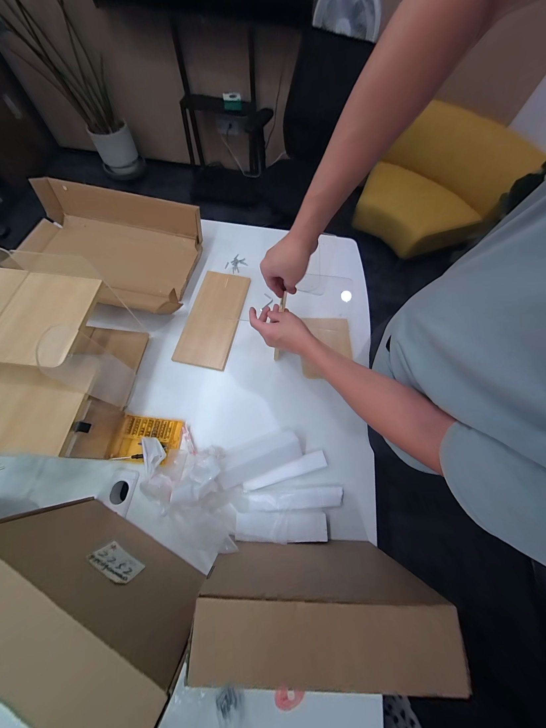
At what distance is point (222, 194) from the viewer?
2154 millimetres

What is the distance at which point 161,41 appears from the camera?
1.406 metres

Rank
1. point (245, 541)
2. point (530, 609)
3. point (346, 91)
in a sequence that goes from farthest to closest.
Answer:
point (346, 91) → point (530, 609) → point (245, 541)

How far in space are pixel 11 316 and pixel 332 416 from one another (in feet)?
2.455

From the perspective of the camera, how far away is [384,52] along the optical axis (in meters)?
0.221

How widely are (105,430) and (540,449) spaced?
2.394 ft

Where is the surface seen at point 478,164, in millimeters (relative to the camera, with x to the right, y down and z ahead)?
(1253, -1219, 1454)

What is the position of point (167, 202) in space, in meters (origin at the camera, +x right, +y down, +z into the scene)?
(-0.344, -0.525, 0.774)

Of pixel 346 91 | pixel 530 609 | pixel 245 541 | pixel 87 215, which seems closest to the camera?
pixel 245 541

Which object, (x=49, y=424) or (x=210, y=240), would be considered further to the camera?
(x=210, y=240)

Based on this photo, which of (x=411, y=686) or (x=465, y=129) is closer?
(x=411, y=686)

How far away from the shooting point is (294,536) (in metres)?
0.510

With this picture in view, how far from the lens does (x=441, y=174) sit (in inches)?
61.33

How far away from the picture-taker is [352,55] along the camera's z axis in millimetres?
1159

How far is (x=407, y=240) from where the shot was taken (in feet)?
5.357

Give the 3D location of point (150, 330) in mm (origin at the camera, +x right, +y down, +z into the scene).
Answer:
(-372, -101, 725)

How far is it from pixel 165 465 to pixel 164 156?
255.9 cm

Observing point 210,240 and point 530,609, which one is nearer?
point 210,240

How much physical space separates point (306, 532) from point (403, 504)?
4.612ft

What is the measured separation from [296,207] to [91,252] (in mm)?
1472

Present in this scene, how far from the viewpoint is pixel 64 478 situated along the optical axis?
568 millimetres

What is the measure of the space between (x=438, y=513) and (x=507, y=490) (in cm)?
173.5

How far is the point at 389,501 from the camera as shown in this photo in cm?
156.9
